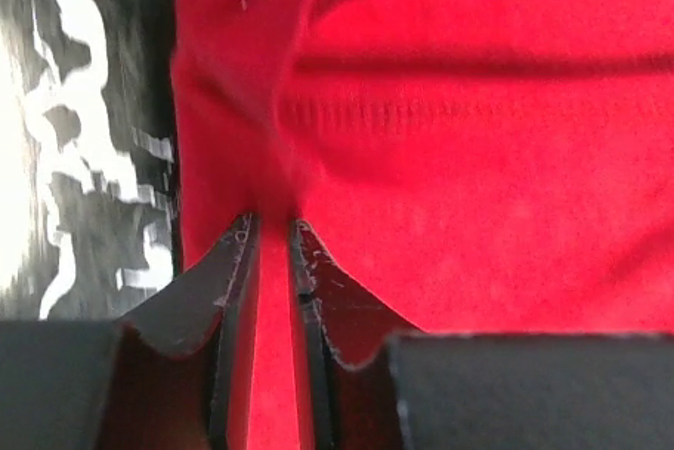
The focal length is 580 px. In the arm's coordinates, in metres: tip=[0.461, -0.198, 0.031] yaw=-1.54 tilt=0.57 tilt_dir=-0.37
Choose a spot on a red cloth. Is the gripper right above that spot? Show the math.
Red cloth: at (463, 15)
Where the gripper would land: (268, 227)
Offset right in the image ≈ 0.050 m
Offset up in the image ≈ 0.054 m
Image right, in the arm's axes = (cos(yaw), sin(yaw)) = (cos(-1.54), sin(-1.54)) = (0.031, -1.000)
Image up, in the arm's axes = (-sin(yaw), cos(yaw)) = (1.000, 0.031)
Move = offset right · image right + offset up · image up = 0.050 · (0.031, -1.000) + 0.054 · (1.000, 0.031) = (0.056, -0.048) m
Target = tip + move = (0.461, -0.198) + (0.056, -0.048) = (0.517, -0.246) m
Distance to move = √(0.056² + (-0.048)²) = 0.074 m
Lined up (within 0.02 m)? 0.074 ≥ 0.02, so no
